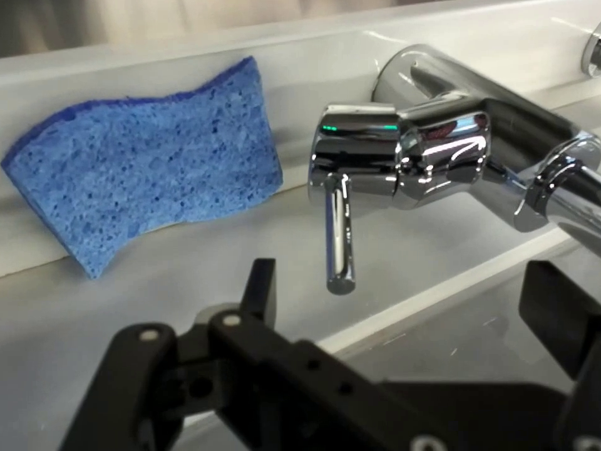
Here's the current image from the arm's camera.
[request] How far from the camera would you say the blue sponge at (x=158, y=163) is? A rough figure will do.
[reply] 0.20 m
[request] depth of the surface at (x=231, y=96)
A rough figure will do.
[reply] 0.20 m
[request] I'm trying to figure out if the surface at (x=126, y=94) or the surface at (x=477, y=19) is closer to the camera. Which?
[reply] The surface at (x=126, y=94)
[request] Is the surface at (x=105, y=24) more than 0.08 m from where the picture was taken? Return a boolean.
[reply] True
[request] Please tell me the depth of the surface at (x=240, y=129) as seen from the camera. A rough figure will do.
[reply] 0.21 m
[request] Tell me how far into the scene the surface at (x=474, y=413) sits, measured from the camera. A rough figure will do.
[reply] 0.09 m
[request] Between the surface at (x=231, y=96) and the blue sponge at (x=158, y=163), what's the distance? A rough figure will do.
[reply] 0.04 m
